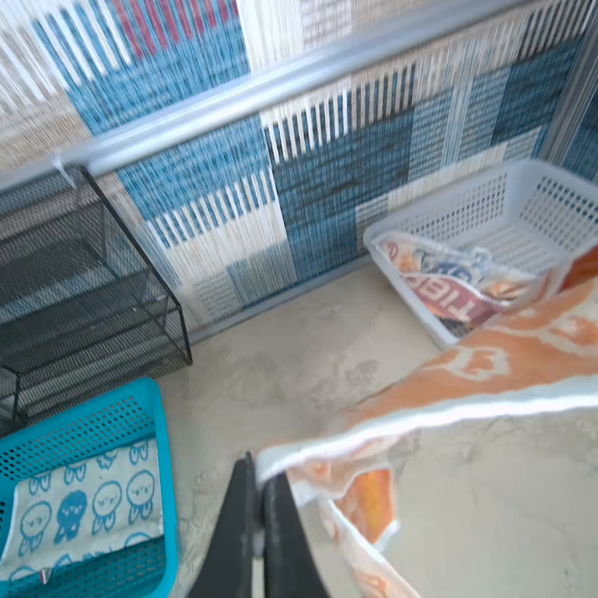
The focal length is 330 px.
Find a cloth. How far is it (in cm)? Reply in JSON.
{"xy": [88, 509], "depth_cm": 51.9}
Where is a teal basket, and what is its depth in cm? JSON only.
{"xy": [121, 418], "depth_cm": 54.5}
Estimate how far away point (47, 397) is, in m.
0.650
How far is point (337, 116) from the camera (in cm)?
52.2
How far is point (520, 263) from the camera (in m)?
0.594
